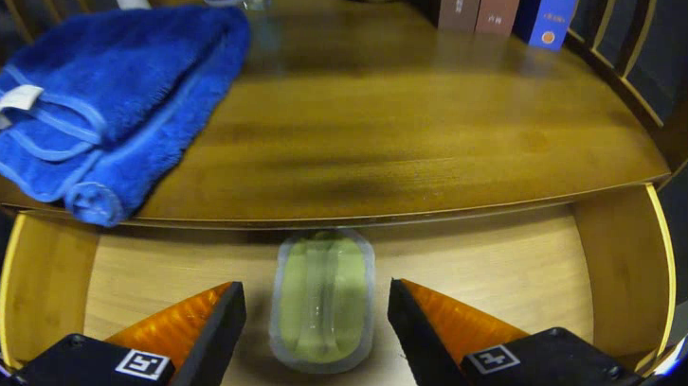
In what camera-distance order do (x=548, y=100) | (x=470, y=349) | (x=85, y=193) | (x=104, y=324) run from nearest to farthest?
(x=470, y=349) → (x=85, y=193) → (x=548, y=100) → (x=104, y=324)

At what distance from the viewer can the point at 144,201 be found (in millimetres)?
137

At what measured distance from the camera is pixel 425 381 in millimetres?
88

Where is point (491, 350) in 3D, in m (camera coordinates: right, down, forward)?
(0.044, 0.054, 0.073)

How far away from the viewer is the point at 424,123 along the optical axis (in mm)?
163

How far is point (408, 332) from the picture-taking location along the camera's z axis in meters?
0.12

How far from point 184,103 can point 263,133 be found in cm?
5.2

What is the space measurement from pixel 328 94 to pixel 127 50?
0.13 metres

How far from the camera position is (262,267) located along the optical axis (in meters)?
0.24

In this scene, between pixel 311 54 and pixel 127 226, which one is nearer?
pixel 311 54

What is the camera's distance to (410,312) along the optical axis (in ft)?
0.39

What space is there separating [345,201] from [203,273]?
0.17 meters

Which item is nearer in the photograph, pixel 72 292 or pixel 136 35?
pixel 136 35

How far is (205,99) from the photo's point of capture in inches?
6.46

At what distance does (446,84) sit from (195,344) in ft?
0.68

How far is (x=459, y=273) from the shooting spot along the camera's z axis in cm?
23.1

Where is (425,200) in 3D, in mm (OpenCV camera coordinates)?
(37, 4, 136)
